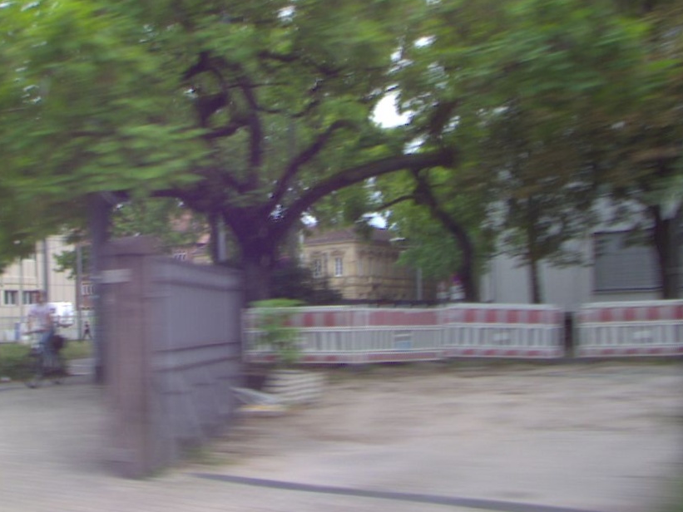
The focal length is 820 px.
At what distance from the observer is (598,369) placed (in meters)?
14.1

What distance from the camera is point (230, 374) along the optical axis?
353 inches

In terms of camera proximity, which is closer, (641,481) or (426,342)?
(641,481)

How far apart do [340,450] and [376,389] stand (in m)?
3.55

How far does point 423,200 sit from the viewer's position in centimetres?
2933

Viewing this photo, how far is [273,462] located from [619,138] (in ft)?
45.0

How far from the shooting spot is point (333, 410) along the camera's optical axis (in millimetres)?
10063

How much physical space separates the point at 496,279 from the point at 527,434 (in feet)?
94.2

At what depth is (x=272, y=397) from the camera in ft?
36.0

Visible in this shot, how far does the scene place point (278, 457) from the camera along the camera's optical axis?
7.51 meters

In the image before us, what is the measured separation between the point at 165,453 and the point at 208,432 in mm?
1378

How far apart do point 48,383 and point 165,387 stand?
35.7 feet

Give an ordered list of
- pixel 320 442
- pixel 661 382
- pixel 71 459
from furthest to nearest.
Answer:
1. pixel 661 382
2. pixel 320 442
3. pixel 71 459

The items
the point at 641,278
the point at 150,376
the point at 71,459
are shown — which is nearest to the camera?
the point at 150,376

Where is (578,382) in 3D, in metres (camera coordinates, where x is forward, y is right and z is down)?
(11.65, 3.13, 1.67)

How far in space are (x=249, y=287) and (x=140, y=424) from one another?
37.3ft

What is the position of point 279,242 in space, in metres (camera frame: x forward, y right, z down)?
(17.64, -1.35, -0.29)

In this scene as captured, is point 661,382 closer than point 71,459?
No

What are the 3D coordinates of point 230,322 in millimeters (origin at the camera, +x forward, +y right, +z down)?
(8972, -1247, 701)

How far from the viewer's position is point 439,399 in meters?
10.6

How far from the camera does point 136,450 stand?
6.43m

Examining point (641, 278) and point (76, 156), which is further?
point (641, 278)

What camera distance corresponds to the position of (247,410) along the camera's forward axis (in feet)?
34.5
